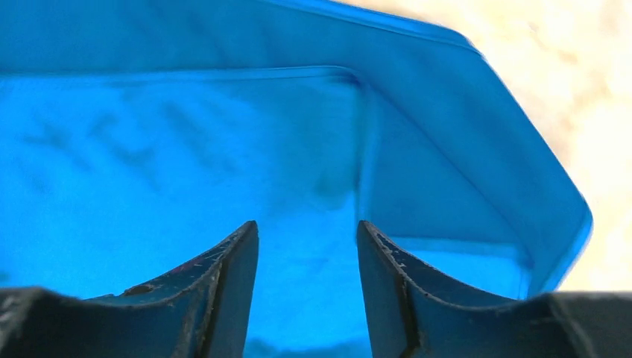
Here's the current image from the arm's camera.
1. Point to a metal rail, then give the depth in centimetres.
I can't spot any metal rail.
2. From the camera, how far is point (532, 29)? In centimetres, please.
I'd say 19.3cm.
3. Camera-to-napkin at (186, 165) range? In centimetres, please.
I'd estimate 19.6cm.
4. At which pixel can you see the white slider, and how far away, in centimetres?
This image doesn't seem to have a white slider in it.
